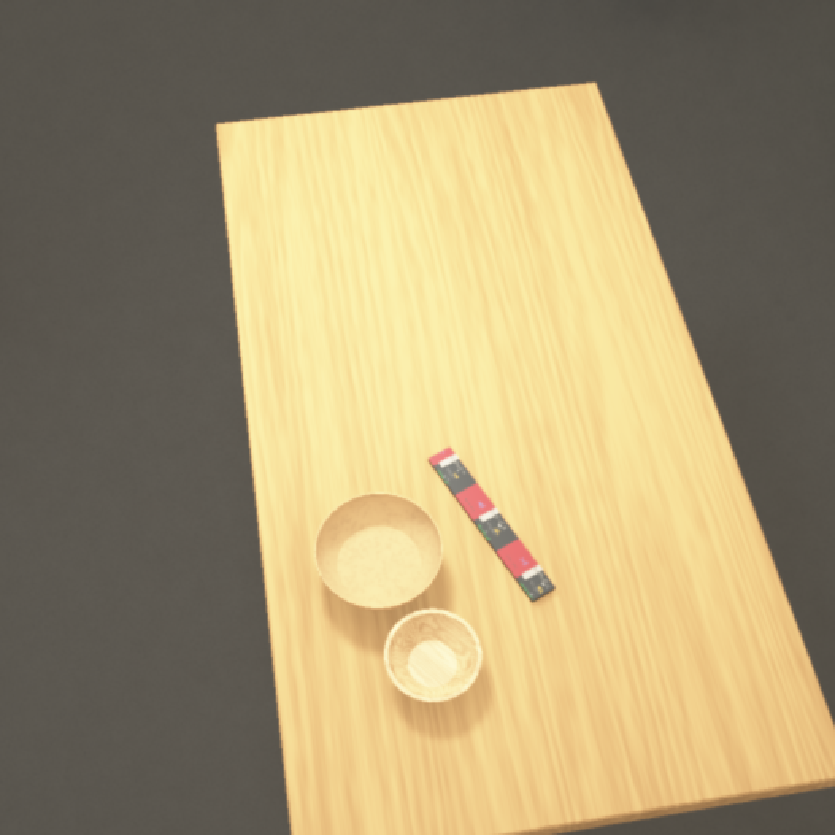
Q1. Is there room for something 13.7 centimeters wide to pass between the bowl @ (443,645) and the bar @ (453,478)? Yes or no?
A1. no

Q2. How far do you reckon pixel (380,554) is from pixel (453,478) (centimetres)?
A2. roughly 11.7 centimeters

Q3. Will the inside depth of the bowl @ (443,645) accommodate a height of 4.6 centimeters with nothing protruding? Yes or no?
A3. no

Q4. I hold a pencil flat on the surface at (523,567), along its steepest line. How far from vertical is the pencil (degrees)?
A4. roughly 89 deg

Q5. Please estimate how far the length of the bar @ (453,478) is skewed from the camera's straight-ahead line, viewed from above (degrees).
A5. roughly 33 deg

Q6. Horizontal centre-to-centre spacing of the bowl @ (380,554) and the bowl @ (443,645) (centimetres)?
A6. roughly 11.7 centimeters

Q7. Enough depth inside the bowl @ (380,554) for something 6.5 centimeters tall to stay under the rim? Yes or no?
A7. no

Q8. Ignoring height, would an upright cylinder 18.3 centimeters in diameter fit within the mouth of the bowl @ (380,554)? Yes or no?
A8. no

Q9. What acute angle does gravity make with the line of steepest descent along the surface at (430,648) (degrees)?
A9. roughly 87 deg

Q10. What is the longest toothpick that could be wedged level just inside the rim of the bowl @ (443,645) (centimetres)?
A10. roughly 8.4 centimeters

